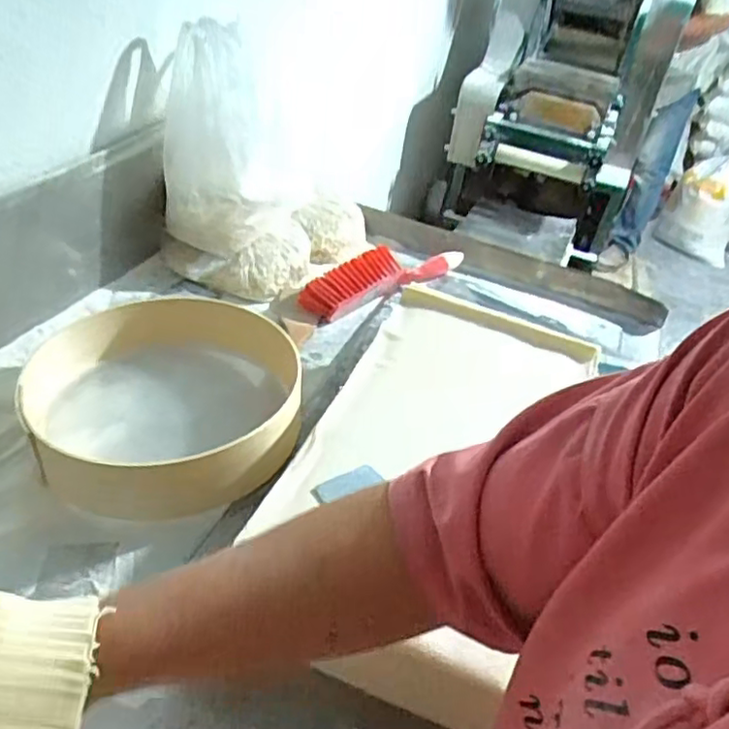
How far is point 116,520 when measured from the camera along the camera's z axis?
63.4 centimetres

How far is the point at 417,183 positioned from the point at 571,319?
4.660ft

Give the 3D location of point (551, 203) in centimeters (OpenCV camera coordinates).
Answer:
(62.0, -53.6, 220.1)

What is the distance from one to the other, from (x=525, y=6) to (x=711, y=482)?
8.057 ft

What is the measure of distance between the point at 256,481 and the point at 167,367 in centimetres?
22.4

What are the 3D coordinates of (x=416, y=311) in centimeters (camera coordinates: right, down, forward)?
(6.4, -6.5, 81.6)

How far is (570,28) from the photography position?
2.003 metres

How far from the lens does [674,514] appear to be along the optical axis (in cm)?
23.0

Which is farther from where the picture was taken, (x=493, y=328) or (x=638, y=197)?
(x=638, y=197)

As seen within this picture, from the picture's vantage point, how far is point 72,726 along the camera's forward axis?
274 mm

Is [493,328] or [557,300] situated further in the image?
[557,300]

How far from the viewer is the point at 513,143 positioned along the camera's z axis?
1920 mm

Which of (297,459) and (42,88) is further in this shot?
(42,88)

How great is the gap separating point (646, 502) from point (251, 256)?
809mm

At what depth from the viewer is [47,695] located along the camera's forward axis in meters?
0.276

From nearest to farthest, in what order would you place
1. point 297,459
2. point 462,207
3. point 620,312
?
point 297,459
point 620,312
point 462,207

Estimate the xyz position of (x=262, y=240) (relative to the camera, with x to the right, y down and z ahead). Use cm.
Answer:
(-15.3, -18.4, 98.8)

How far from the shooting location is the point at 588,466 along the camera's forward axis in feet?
0.913

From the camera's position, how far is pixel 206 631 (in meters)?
0.338

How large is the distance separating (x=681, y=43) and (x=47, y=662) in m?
2.336

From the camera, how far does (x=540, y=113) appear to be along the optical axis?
1930mm

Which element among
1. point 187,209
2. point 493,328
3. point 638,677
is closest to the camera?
point 638,677

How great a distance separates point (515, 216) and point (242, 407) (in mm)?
1508
